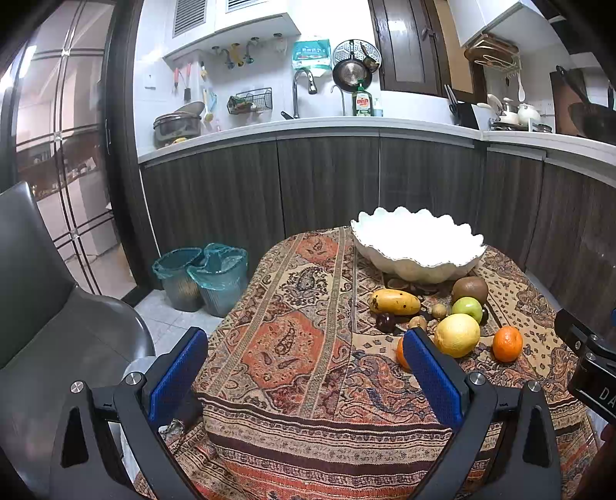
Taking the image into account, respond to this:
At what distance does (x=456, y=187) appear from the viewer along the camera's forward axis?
2.526 ft

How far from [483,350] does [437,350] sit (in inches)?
9.55

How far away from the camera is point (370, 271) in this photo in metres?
0.430

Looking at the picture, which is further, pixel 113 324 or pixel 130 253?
pixel 130 253

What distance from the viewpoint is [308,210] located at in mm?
960

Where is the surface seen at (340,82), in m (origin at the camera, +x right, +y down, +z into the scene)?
(0.199, -1.037, 1.078)

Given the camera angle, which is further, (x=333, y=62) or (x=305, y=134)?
(x=333, y=62)

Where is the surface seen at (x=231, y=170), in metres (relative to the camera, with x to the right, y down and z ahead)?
(-0.321, -0.397, 0.944)

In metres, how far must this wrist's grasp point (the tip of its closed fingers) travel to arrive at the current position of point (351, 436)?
0.133

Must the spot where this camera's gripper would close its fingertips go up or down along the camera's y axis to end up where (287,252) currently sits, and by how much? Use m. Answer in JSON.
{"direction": "up", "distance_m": 0.055}

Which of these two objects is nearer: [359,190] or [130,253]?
[359,190]

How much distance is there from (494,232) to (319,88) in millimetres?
1197

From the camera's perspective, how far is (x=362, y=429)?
0.172 metres

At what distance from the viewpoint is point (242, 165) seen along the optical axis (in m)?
0.926

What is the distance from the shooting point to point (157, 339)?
933mm

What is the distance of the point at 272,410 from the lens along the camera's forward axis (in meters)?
0.197

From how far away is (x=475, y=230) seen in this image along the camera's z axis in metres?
0.812

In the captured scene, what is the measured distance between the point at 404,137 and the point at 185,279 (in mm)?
1110

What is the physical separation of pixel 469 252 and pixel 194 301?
115.3 cm

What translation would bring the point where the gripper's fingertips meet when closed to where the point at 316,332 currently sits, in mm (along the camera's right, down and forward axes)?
(14, 57, 168)

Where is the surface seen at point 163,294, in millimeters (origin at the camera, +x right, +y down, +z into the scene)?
(-880, 205, 1269)

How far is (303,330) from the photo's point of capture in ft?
0.992

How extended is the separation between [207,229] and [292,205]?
0.469 m

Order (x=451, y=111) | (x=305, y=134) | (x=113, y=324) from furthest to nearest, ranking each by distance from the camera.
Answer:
1. (x=451, y=111)
2. (x=305, y=134)
3. (x=113, y=324)

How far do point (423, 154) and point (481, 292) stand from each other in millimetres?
676

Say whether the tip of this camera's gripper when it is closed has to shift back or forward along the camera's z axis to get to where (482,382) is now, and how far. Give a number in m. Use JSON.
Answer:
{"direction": "back", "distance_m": 0.073}

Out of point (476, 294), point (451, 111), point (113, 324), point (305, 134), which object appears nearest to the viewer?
point (476, 294)
